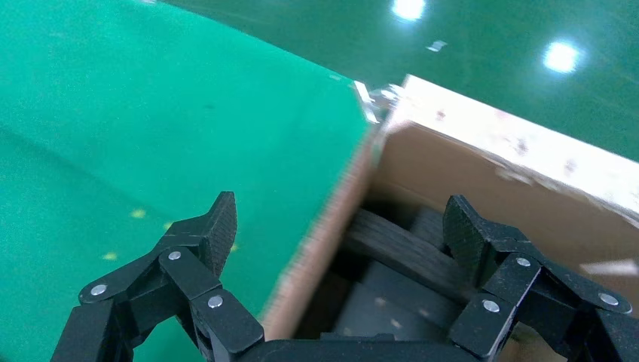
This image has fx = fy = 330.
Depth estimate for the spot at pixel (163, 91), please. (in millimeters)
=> It's 563 mm away.
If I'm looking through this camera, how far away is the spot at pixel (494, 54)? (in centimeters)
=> About 53.7 cm.
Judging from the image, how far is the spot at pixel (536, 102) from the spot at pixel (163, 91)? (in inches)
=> That's roughly 24.1 in.
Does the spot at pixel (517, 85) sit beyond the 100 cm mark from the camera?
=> no
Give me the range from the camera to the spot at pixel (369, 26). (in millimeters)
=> 570 mm, roughly.
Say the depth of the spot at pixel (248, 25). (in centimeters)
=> Close to 58.6 cm.
